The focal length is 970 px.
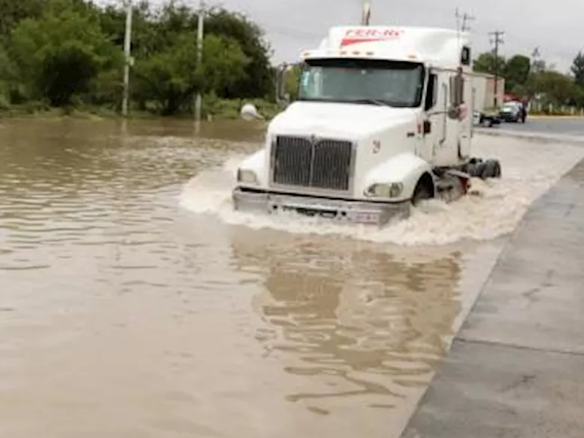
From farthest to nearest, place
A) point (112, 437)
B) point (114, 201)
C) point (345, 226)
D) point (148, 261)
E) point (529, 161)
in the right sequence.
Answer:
1. point (529, 161)
2. point (114, 201)
3. point (345, 226)
4. point (148, 261)
5. point (112, 437)

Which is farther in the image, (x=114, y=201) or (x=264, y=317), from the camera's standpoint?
(x=114, y=201)

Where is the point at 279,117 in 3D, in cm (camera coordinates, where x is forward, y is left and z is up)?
(1357, 18, 142)

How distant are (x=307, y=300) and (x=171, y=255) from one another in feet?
7.97

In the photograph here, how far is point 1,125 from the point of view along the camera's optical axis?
38414 millimetres

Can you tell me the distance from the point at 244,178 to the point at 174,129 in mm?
32113

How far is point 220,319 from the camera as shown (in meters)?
7.59

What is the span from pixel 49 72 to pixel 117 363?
1927 inches

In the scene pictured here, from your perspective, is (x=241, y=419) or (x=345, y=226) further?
(x=345, y=226)

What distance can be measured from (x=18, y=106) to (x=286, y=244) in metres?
43.1

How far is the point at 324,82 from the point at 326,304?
6.98 meters

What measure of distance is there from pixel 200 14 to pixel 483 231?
189 feet

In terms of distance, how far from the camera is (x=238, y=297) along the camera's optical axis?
27.8ft

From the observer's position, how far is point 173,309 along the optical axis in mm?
7849

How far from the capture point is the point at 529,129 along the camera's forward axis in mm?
57551

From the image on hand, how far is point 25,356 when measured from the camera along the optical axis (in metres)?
6.36

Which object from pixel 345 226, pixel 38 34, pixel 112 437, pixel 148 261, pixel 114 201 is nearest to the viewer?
pixel 112 437

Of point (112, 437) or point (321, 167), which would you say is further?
point (321, 167)

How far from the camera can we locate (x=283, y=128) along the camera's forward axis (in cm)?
1308

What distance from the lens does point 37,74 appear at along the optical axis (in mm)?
52893

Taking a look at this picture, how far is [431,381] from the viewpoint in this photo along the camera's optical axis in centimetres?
557

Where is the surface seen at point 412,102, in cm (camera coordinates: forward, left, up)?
(1421, -178, 173)

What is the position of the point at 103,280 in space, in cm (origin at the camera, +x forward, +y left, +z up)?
(891, 170, -56)
